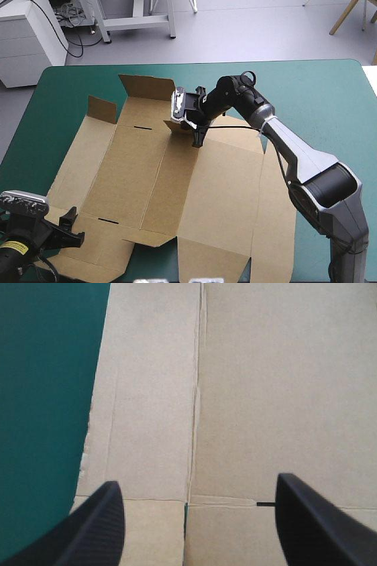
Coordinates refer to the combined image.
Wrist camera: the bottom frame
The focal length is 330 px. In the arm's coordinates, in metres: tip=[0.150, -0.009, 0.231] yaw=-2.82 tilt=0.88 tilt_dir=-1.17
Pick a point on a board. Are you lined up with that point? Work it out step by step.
Board: at (284, 391)
Going straight down, the gripper lands at: (219, 556)
Offset right in the image ≈ 0.074 m
Offset up in the image ≈ 0.146 m
Image right, in the arm's axes = (cos(yaw), sin(yaw)) = (cos(-2.82), sin(-2.82)) = (-0.949, -0.316)
Image up, in the arm's axes = (-sin(yaw), cos(yaw)) = (0.316, -0.949)
Move = offset right × image right + offset up × image up = 0.074 × (-0.949, -0.316) + 0.146 × (0.316, -0.949) = (-0.024, -0.162) m
New position = tip + move = (0.150, -0.009) + (-0.024, -0.162) = (0.126, -0.171) m
Length of the move = √((-0.024)² + (-0.162)²) = 0.164 m
Lined up (within 0.02 m)? 0.164 ≥ 0.02, so no
